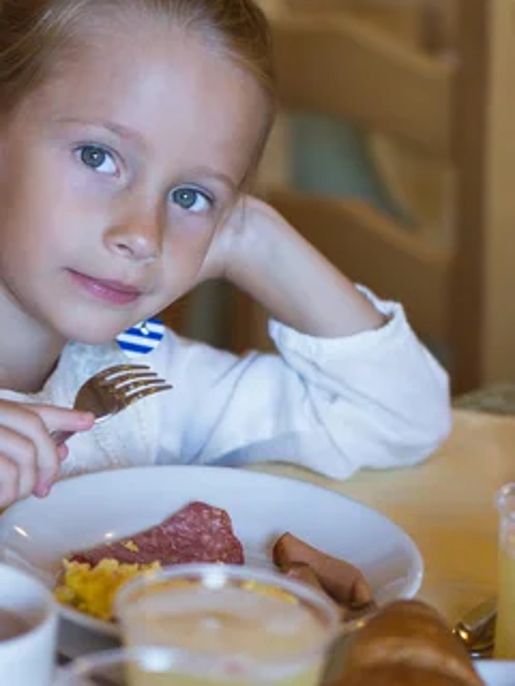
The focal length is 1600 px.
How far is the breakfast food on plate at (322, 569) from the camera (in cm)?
108.1
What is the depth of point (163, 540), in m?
1.12
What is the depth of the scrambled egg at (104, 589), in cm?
101.8
